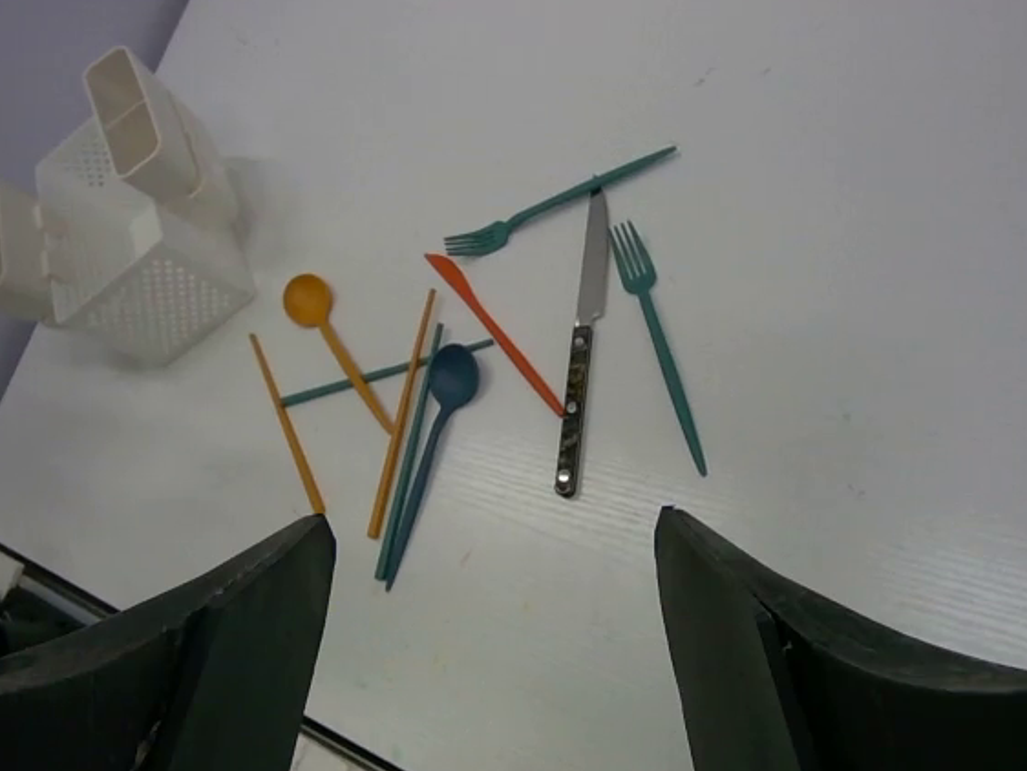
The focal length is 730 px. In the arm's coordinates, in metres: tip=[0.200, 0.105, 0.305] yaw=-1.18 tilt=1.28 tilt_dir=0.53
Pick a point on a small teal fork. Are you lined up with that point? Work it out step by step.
Small teal fork: pixel (635, 265)
Where the gripper would land if lowered vertically: (729, 641)
Offset right in the picture ≈ -0.032 m
Offset up in the picture ≈ 0.240 m
Picture right, in the arm's axes = (cos(yaw), sin(yaw)) = (cos(-1.18), sin(-1.18)) = (0.381, -0.925)
Picture up, in the arm's axes = (-sin(yaw), cos(yaw)) = (0.925, 0.381)
Move = offset right * picture right + offset up * picture up = -0.032 * (0.381, -0.925) + 0.240 * (0.925, 0.381) = (0.210, 0.121) m
Target = tip + move = (0.200, 0.105) + (0.210, 0.121) = (0.410, 0.226) m
Length of the move = sqrt(0.210^2 + 0.121^2) = 0.242 m
Lined up (within 0.02 m)? 0.242 >= 0.02, so no
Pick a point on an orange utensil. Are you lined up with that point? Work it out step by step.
Orange utensil: pixel (439, 262)
Where the gripper would land if lowered vertically: (729, 641)
Offset right in the picture ≈ -0.181 m
Offset up in the picture ≈ 0.285 m
Picture right, in the arm's axes = (cos(yaw), sin(yaw)) = (cos(-1.18), sin(-1.18)) = (0.381, -0.925)
Picture up, in the arm's axes = (-sin(yaw), cos(yaw)) = (0.925, 0.381)
Move = offset right * picture right + offset up * picture up = -0.181 * (0.381, -0.925) + 0.285 * (0.925, 0.381) = (0.195, 0.276) m
Target = tip + move = (0.200, 0.105) + (0.195, 0.276) = (0.395, 0.381) m
Length of the move = sqrt(0.195^2 + 0.276^2) = 0.338 m
Lined up (within 0.02 m)? 0.338 >= 0.02, so no
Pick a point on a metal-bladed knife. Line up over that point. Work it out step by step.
Metal-bladed knife: pixel (594, 269)
Where the gripper would land if lowered vertically: (729, 641)
Offset right in the picture ≈ -0.061 m
Offset up in the picture ≈ 0.247 m
Picture right, in the arm's axes = (cos(yaw), sin(yaw)) = (cos(-1.18), sin(-1.18)) = (0.381, -0.925)
Picture up, in the arm's axes = (-sin(yaw), cos(yaw)) = (0.925, 0.381)
Move = offset right * picture right + offset up * picture up = -0.061 * (0.381, -0.925) + 0.247 * (0.925, 0.381) = (0.205, 0.151) m
Target = tip + move = (0.200, 0.105) + (0.205, 0.151) = (0.405, 0.256) m
Length of the move = sqrt(0.205^2 + 0.151^2) = 0.255 m
Lined up already (within 0.02 m)? 0.255 >= 0.02, so no
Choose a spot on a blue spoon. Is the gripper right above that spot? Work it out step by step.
Blue spoon: pixel (452, 366)
Where the gripper would land if lowered vertically: (729, 641)
Offset right in the picture ≈ -0.166 m
Offset up in the picture ≈ 0.191 m
Picture right, in the arm's axes = (cos(yaw), sin(yaw)) = (cos(-1.18), sin(-1.18)) = (0.381, -0.925)
Picture up, in the arm's axes = (-sin(yaw), cos(yaw)) = (0.925, 0.381)
Move = offset right * picture right + offset up * picture up = -0.166 * (0.381, -0.925) + 0.191 * (0.925, 0.381) = (0.113, 0.226) m
Target = tip + move = (0.200, 0.105) + (0.113, 0.226) = (0.313, 0.331) m
Length of the move = sqrt(0.113^2 + 0.226^2) = 0.253 m
Lined up (within 0.02 m)? 0.253 >= 0.02, so no
